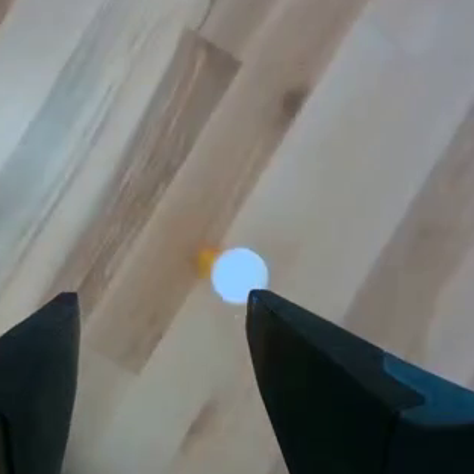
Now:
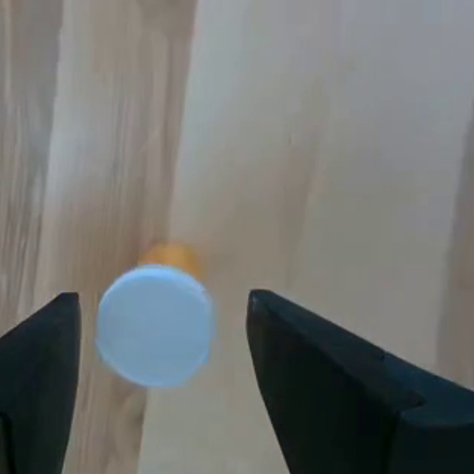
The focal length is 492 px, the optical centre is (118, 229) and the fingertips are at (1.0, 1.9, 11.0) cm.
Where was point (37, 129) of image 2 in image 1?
[174, 161]
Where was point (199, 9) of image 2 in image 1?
[284, 140]
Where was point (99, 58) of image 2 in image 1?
[224, 139]
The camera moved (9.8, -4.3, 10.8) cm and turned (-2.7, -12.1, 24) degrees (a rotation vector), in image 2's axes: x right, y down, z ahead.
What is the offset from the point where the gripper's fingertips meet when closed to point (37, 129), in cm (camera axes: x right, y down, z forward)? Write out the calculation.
In image 1: (174, 161)
Lens distortion: small
Corrected for the turn = (174, 161) rotated by (2.7, 12.1, -24) degrees = (241, 95)
Disparity in x = 241 - 37 = 204 px
Pixels from centre = 241 - 118 = 123 px
Depth = (focal length * move right - pixels from centre * move ahead) / disparity = (492 * 9.8 - 123 * 10.8) / 204 = (4821.6 - 1328.4) / 204 = 3493.2 / 204 = 17.1 cm
Right of the camera = (x - centre x) * depth / focal length = (37 - 118) * 17.1 / 492 = -2.8 cm
Down from the camera = (y - centre y) * depth / focal length = (129 - 229) * 17.1 / 492 = -3.5 cm
Offset = (right, down, depth) - fingertips = (-2.8, -3.5, 17.1) - (1.0, 1.9, 11.0) = (-3.8, -5.4, 6.1) cm
Between the fingers? no
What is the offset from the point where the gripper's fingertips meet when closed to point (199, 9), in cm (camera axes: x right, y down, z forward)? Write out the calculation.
In image 1: (284, 140)
Lens distortion: small
Corrected for the turn = (284, 140) rotated by (2.7, 12.1, -24) degrees = (347, 18)
Disparity in x = 347 - 199 = 148 px
Pixels from centre = 347 - 118 = 229 px
Depth = (focal length * move right - pixels from centre * move ahead) / disparity = (492 * 9.8 - 229 * 10.8) / 148 = (4821.6 - 2473.2) / 148 = 2348.4 / 148 = 15.9 cm
Right of the camera = (x - centre x) * depth / focal length = (199 - 118) * 15.9 / 492 = 2.6 cm
Down from the camera = (y - centre y) * depth / focal length = (9 - 229) * 15.9 / 492 = -7.1 cm
Offset = (right, down, depth) - fingertips = (2.6, -7.1, 15.9) - (1.0, 1.9, 11.0) = (1.6, -9.0, 4.9) cm
Between the fingers? no
